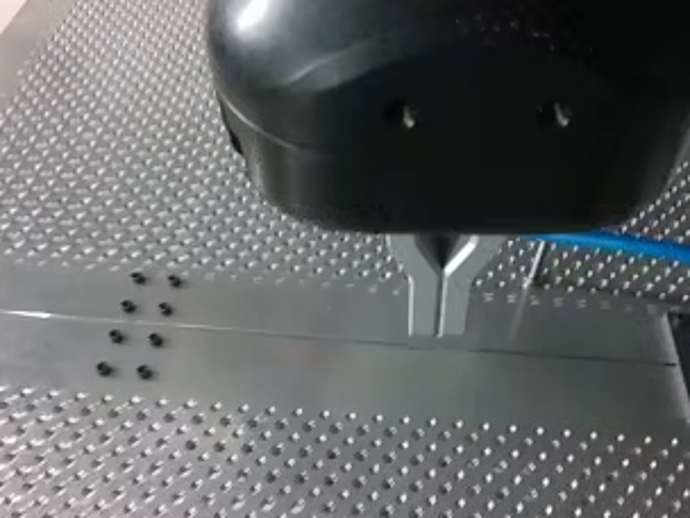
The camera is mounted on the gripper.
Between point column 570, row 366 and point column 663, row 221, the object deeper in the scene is point column 663, row 221.
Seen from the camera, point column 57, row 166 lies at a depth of twenty-seven inches.
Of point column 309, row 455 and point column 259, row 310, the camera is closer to point column 309, row 455.
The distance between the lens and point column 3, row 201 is twenty-six inches.
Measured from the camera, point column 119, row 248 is twenty-four inches away.
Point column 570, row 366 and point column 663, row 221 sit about eight inches from each other.
